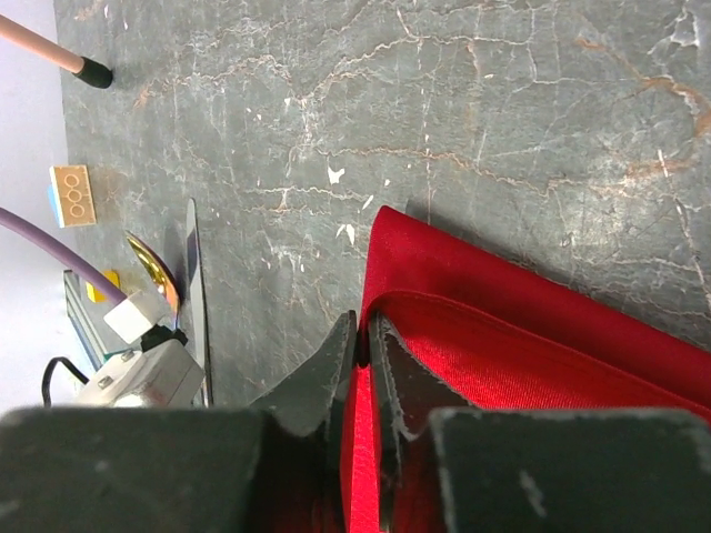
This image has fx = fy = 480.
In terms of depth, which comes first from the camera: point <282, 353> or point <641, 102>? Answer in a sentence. It looks like point <641, 102> is nearer.
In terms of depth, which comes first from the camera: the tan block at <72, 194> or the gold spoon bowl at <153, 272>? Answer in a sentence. It looks like the gold spoon bowl is nearer.
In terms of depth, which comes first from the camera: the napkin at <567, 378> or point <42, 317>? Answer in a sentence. It looks like the napkin at <567, 378> is nearer.
